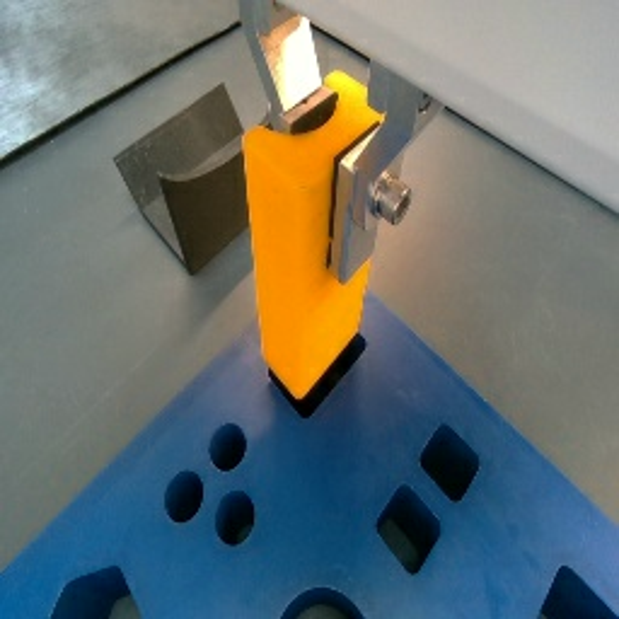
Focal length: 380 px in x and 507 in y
**what is distance of the surface at column 223, row 574 to the camera
Report lengths in centimetres. Return JSON.**
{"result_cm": 16.5}

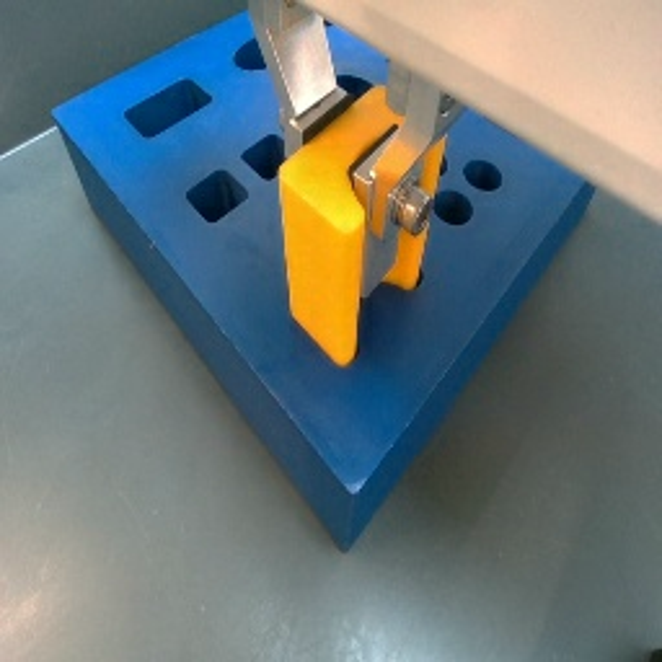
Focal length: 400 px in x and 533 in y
**what is distance of the surface at column 254, row 161 to the camera
Report lengths in centimetres. Return JSON.**
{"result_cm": 21.2}

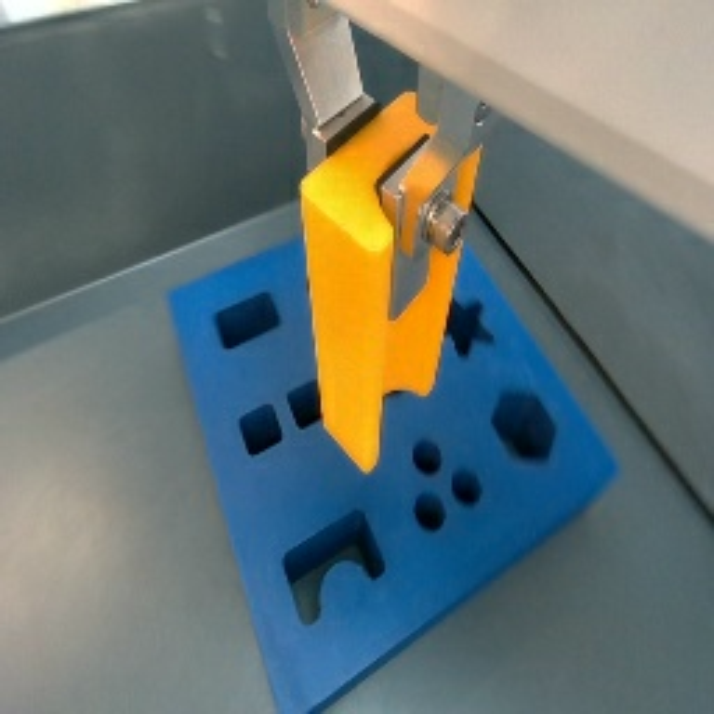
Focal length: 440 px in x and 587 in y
**what is distance of the surface at column 389, row 207 to the camera
Report lengths in centimetres. Return JSON.**
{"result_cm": 10.9}

